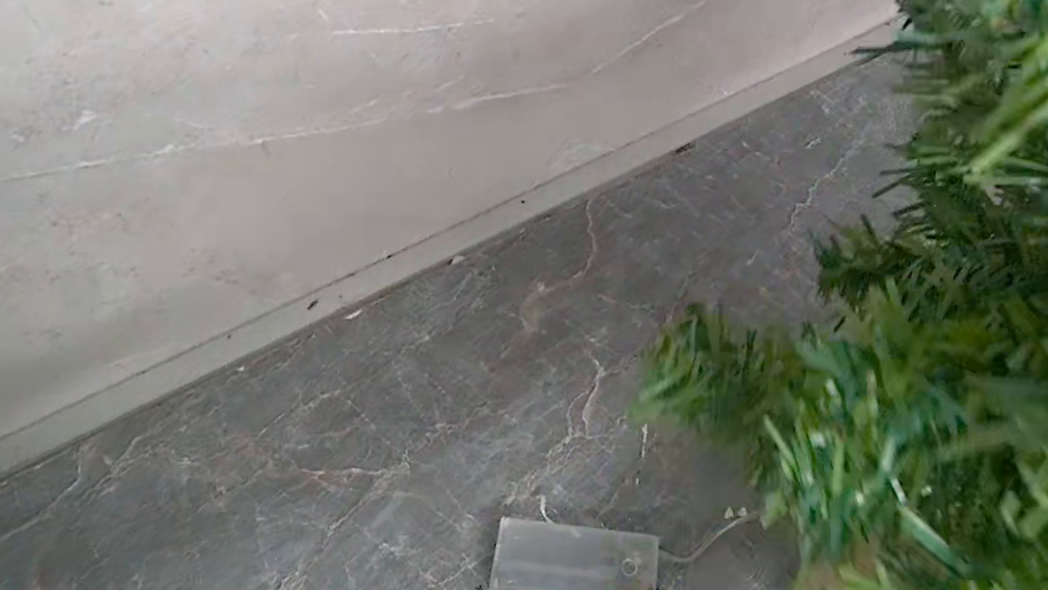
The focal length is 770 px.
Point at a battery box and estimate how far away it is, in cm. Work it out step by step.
Location: (573, 579)
Endpoints: (492, 557), (659, 578)
Span in pixels = √((659 − 492)² + (578 − 557)²) = 168 px
Physical span ≈ 8.2 cm
Distance from the camera = focal length × physical span / span in pixels = 770 × 8.2 / 168 = 37.6 cm
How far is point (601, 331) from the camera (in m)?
0.455
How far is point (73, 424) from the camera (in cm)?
39.6
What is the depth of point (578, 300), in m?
0.467
